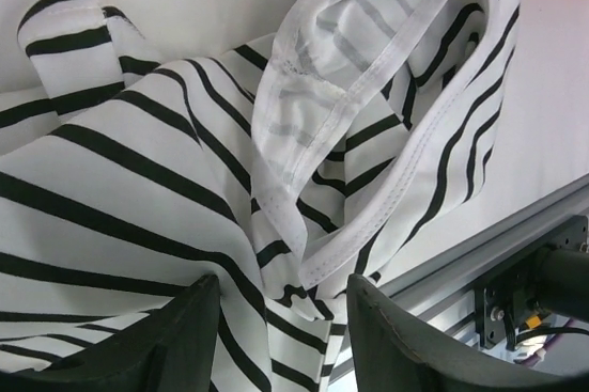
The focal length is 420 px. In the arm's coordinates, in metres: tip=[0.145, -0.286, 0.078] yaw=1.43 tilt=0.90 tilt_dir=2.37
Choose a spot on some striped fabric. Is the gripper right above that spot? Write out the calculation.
Striped fabric: pixel (275, 167)
Going straight down, the gripper lands at: (264, 278)
Gap right in the image ≈ 0.008 m
Gap up in the image ≈ 0.042 m
Image right, in the arm's axes = (cos(yaw), sin(yaw)) = (cos(1.43), sin(1.43)) = (0.140, 0.990)
Image up, in the arm's axes = (-sin(yaw), cos(yaw)) = (-0.990, 0.140)
Move = gap right × image right + gap up × image up = 0.008 × (0.140, 0.990) + 0.042 × (-0.990, 0.140) = (-0.040, 0.014) m
Goal = tip + move = (0.145, -0.286) + (-0.040, 0.014) = (0.105, -0.272) m
Length of the move = √((-0.040)² + 0.014²) = 0.042 m
Lined up (within 0.02 m)? 0.042 ≥ 0.02, so no
